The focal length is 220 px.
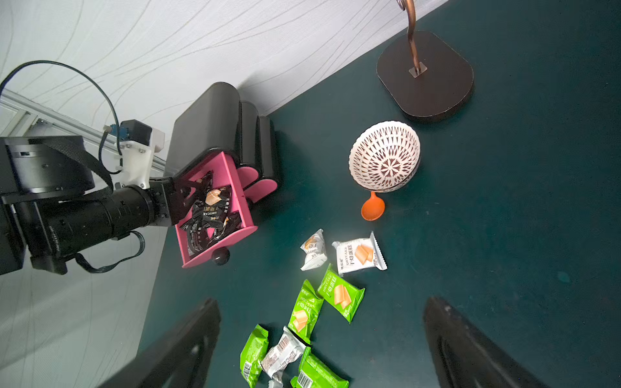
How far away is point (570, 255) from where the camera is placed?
9.52 inches

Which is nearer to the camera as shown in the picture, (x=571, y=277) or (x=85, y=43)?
(x=571, y=277)

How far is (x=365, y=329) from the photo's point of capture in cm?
31.6

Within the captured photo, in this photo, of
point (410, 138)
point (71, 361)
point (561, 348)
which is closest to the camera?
point (561, 348)

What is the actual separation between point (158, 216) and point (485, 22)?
651mm

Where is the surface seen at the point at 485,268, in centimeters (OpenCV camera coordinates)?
(21.5, 9.3, 27.5)

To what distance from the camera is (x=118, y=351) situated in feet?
1.995

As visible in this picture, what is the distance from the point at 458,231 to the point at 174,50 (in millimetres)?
662

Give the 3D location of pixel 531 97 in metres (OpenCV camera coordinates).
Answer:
(0.318, -0.127, 0.319)

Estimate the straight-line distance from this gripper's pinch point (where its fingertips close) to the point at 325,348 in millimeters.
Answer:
299

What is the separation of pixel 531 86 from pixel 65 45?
88.5 cm

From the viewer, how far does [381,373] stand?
288 mm

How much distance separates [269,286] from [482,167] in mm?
410

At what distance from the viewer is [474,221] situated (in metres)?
0.299

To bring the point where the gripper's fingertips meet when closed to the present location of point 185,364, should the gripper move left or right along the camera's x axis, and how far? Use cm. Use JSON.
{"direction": "left", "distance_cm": 5.0}

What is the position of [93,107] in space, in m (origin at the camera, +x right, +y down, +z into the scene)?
(-0.609, -0.211, 0.595)

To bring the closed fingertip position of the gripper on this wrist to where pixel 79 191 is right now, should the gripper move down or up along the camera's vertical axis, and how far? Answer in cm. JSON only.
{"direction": "up", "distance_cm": 4.9}

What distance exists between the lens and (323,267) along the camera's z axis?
1.281 feet

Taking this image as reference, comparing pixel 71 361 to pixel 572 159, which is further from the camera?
pixel 71 361

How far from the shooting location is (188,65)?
53.1 centimetres

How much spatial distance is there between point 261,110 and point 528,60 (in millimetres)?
595

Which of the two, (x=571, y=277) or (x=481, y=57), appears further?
(x=481, y=57)

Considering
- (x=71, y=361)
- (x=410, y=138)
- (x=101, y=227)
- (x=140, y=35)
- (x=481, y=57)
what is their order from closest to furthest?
(x=101, y=227), (x=410, y=138), (x=481, y=57), (x=140, y=35), (x=71, y=361)

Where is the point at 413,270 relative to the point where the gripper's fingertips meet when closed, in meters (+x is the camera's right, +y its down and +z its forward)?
(0.141, 0.058, 0.219)

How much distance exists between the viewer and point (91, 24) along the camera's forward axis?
441 millimetres

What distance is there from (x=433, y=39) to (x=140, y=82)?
0.690m

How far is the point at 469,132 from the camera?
1.135ft
